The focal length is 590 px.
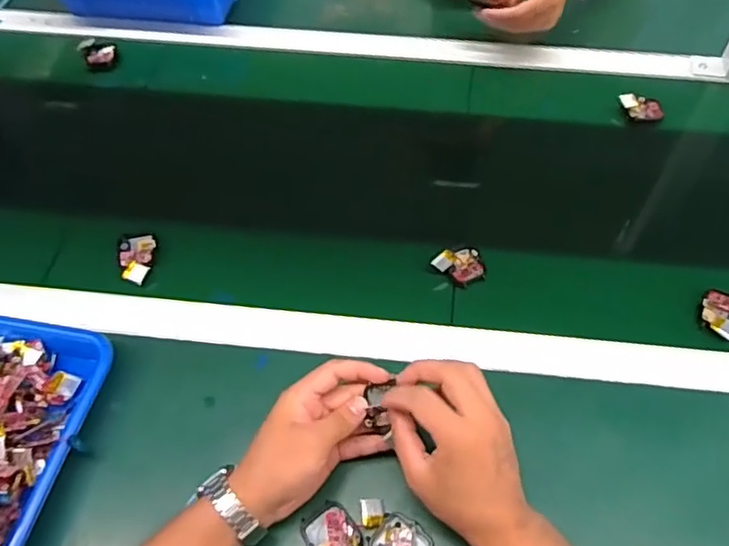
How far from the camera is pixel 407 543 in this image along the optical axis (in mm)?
437

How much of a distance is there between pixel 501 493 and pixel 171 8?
2.411 ft

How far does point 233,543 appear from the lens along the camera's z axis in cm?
42.3

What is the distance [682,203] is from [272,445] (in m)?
0.740

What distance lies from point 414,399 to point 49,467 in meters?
0.294

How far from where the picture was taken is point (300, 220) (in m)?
0.859

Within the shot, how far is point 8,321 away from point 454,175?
2.806 ft

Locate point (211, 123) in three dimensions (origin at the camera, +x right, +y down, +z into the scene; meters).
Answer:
(-0.203, -0.200, 0.826)

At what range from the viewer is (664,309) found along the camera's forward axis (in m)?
0.557

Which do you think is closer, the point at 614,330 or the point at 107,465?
the point at 107,465

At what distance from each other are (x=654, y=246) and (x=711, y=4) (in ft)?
1.169

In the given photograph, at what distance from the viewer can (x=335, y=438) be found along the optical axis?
1.454 ft

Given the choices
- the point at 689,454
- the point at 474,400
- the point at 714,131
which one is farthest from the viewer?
the point at 714,131

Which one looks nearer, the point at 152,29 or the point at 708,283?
the point at 708,283

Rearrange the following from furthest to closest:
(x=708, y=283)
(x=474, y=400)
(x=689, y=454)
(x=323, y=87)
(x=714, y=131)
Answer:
(x=323, y=87), (x=714, y=131), (x=708, y=283), (x=689, y=454), (x=474, y=400)

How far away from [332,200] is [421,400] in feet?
1.623

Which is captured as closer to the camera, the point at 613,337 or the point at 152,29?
the point at 613,337

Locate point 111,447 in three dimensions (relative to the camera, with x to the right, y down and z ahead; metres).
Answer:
(-0.208, 0.146, 0.502)

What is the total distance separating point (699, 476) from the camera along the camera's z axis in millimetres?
450

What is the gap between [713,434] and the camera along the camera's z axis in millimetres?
460

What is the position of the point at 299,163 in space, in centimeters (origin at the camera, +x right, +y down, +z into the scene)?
(-8.8, -15.2, 84.5)

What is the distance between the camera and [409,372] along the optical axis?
435 millimetres

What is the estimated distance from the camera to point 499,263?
2.089 feet
